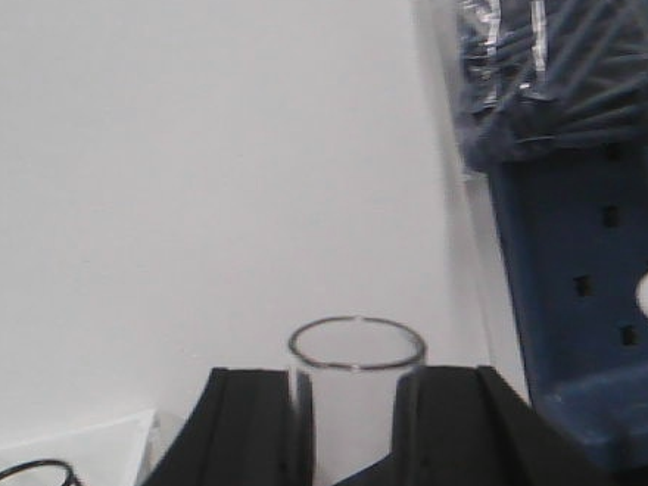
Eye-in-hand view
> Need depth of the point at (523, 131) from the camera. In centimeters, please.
53.9 centimeters
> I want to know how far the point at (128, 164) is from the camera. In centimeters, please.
61.9 centimeters
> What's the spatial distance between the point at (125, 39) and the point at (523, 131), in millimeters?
325 millimeters
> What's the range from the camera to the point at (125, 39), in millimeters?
596 millimeters
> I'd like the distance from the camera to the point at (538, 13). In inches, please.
21.3 inches
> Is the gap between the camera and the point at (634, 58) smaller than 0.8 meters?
yes
